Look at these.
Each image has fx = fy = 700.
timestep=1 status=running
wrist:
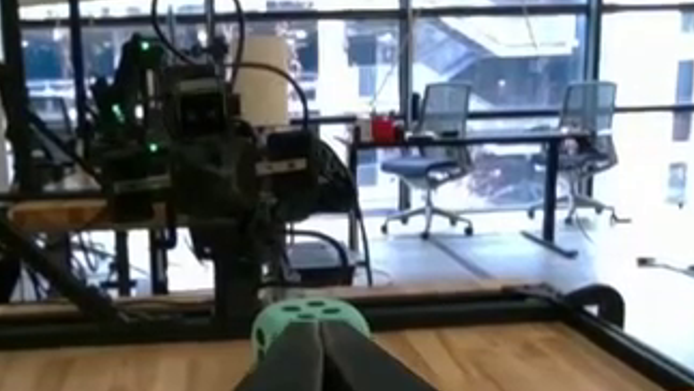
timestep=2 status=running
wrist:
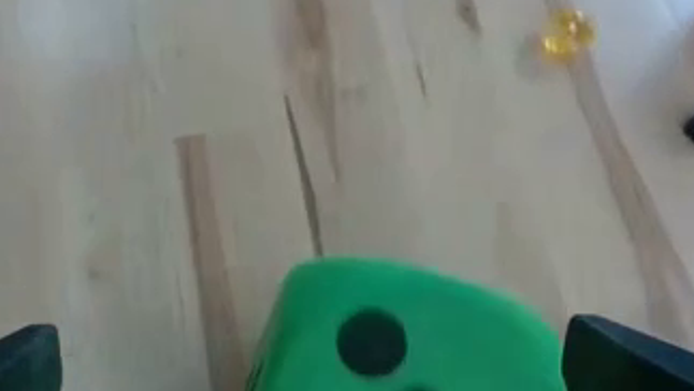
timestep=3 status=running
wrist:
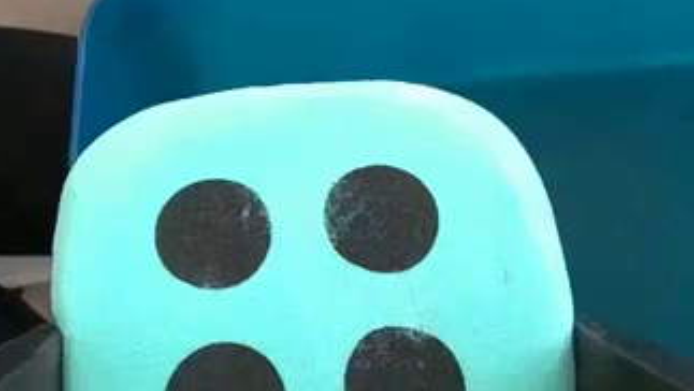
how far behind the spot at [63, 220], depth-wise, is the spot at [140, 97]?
0.10 m
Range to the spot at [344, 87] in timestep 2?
0.28 m
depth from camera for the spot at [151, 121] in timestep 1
0.61 m
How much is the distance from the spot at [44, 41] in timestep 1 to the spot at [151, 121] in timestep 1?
4.16 m
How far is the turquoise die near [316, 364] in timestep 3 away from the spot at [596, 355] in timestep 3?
0.04 m
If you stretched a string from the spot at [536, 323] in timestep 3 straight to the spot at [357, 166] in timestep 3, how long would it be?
0.03 m
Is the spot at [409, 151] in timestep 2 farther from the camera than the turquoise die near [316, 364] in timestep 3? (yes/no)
yes
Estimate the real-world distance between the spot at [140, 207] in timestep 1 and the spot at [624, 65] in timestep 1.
4.97 m
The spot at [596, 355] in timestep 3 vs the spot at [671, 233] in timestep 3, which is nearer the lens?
the spot at [596, 355] in timestep 3
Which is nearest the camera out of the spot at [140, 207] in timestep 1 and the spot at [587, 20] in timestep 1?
the spot at [140, 207] in timestep 1
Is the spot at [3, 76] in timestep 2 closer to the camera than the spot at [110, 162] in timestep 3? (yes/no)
no
